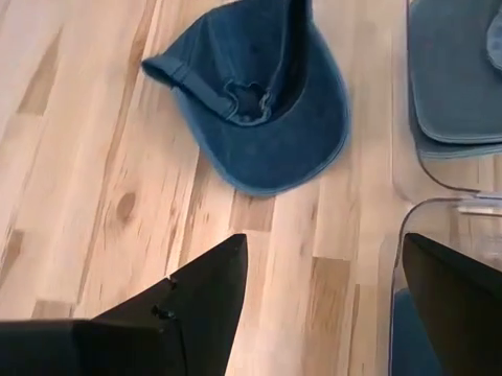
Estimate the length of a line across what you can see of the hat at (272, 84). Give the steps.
Actual span ~ 15.7 cm
Edge pixels: (196, 140), (326, 46)
Span in pixels = sqrt((326 - 196)**2 + (140 - 46)**2) = 160 px
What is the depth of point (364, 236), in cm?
34.7
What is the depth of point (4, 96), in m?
0.38
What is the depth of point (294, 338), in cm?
32.6
